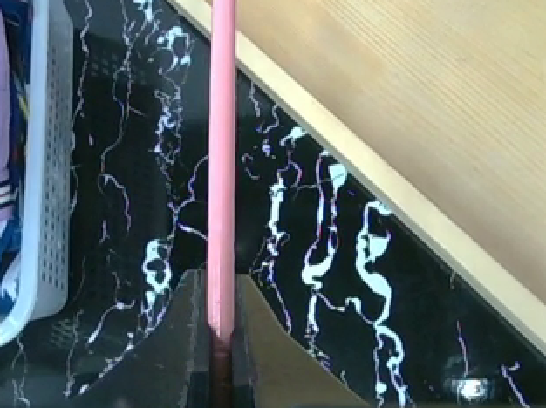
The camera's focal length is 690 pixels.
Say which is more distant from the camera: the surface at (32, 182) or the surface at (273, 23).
The surface at (273, 23)
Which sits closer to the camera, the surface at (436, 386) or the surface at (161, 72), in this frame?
The surface at (436, 386)
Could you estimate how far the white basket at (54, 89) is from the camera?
0.522 metres
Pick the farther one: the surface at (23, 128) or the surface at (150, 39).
The surface at (150, 39)
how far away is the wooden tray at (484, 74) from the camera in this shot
0.498 metres
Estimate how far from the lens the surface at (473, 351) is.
0.457 metres
